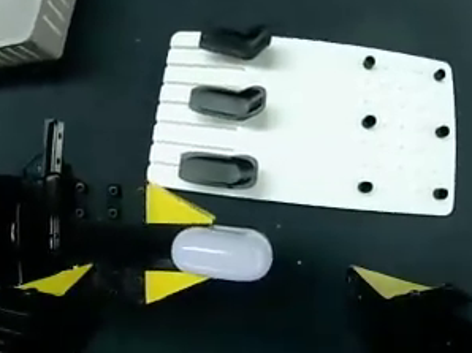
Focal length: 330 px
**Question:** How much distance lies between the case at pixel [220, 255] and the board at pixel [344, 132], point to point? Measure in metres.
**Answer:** 0.196

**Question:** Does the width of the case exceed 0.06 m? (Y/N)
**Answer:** N.

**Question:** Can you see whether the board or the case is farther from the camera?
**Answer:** board

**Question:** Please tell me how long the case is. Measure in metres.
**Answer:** 0.049

